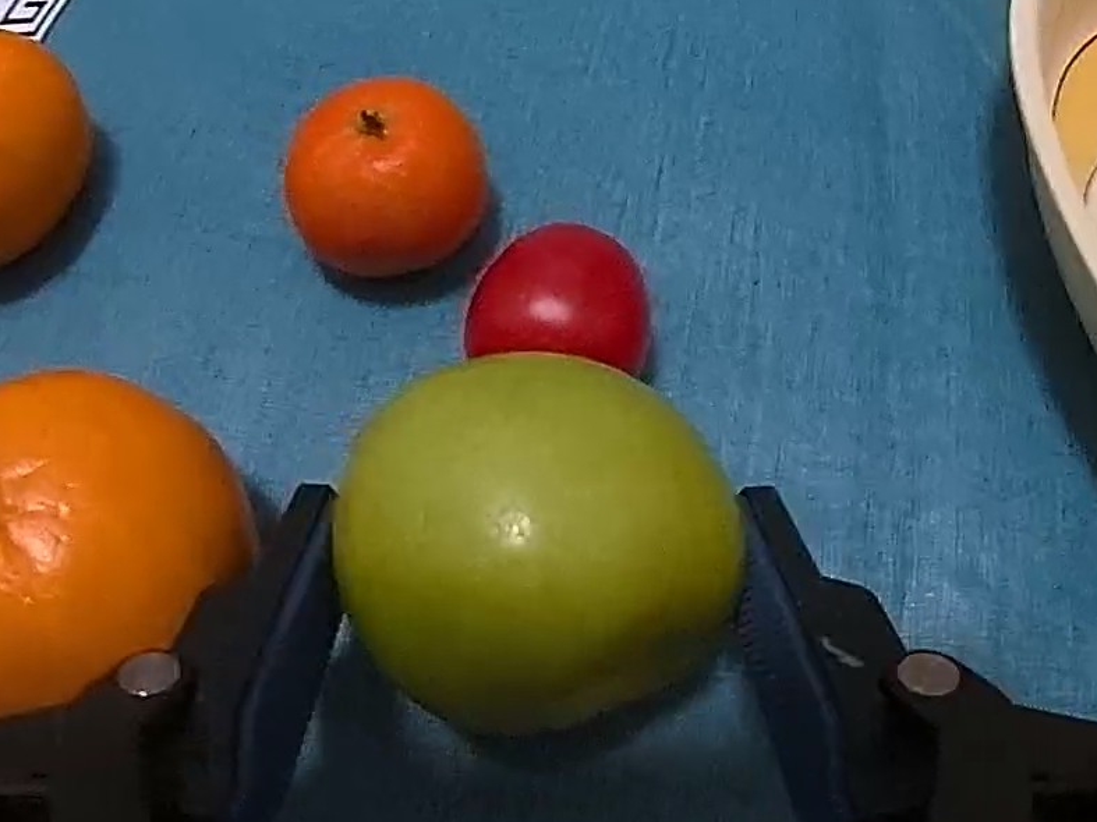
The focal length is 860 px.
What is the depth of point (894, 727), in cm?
7.0
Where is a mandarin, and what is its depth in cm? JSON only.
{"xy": [385, 176], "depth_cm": 14.5}
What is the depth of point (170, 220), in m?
0.176
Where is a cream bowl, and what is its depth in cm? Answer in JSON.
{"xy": [1089, 248], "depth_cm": 11.8}
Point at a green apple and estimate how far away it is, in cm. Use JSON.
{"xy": [538, 541], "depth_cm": 8.8}
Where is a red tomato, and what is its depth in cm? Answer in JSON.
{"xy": [559, 297], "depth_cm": 13.2}
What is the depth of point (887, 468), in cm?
13.8
